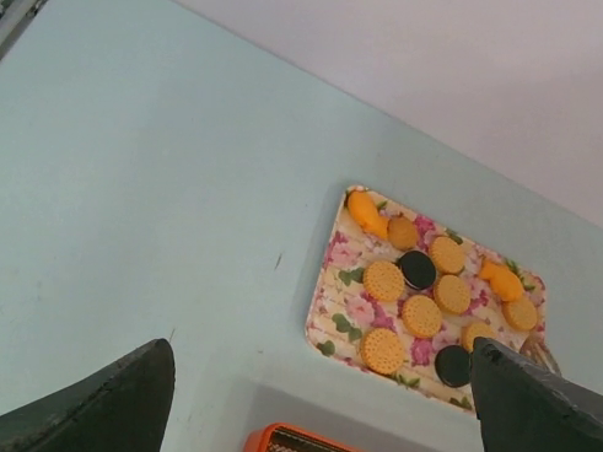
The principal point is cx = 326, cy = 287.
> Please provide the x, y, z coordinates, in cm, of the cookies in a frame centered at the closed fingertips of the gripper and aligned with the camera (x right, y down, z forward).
10.5, 1.5, 43.2
